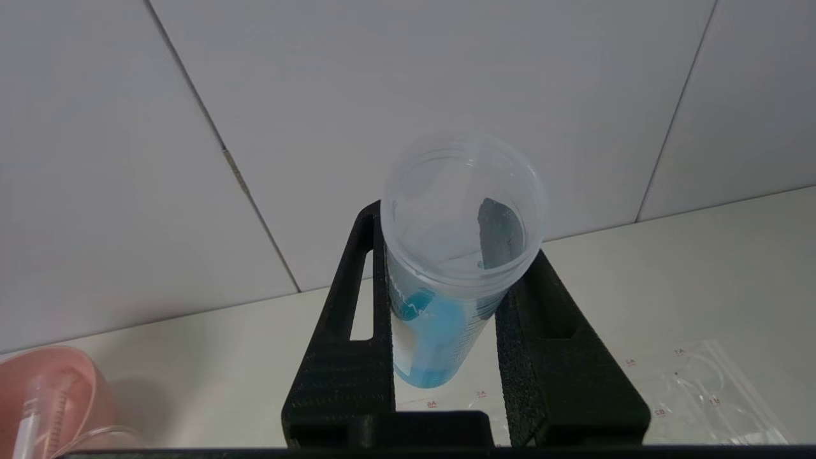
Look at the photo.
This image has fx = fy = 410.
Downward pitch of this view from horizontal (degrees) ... 45°
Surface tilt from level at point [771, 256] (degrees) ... 0°
